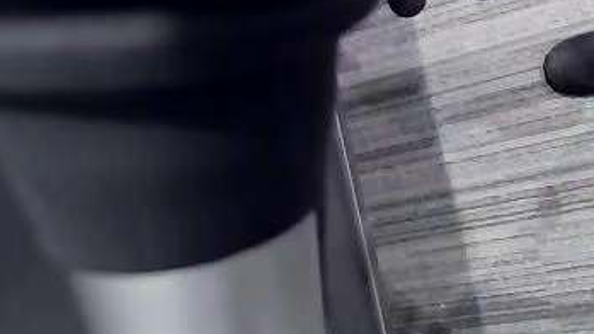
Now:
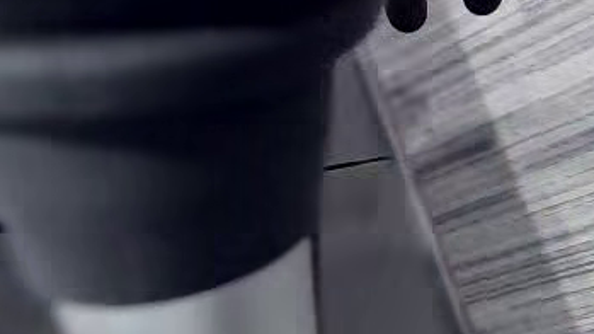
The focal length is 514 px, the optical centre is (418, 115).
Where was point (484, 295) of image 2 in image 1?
[385, 239]
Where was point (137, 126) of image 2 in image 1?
on the gripper
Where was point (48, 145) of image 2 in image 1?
on the gripper
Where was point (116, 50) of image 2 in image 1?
on the gripper
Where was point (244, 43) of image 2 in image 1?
on the gripper
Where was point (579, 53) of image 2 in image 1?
[520, 9]
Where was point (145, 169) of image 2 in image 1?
on the gripper
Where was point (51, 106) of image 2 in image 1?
on the gripper
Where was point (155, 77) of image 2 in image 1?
on the gripper
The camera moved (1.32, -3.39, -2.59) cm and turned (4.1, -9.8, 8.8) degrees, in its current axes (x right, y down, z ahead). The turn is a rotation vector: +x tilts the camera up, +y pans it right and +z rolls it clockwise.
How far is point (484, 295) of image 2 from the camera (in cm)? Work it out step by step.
Same point in image 1: (385, 239)
Lens distortion: small
Corrected for the turn = (385, 239) rotated by (-4.1, 9.8, -8.8) degrees = (496, 276)
Shift in y = 276 − 295 = -19 px
Pixels from centre = 276 − 115 = 161 px
Depth = (focal length × move down − pixels from centre × move ahead) / shift = (514 × (-3.39) − 161 × (-2.59)) / (-19) = (-1742.46 − (-416.99)) / (-19) = -1325.47 / (-19) = 69.8 cm
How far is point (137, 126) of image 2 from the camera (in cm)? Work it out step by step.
Same point in image 1: it moves with the camera, so can't triangulate
Estimated depth ≈ 5.3 cm
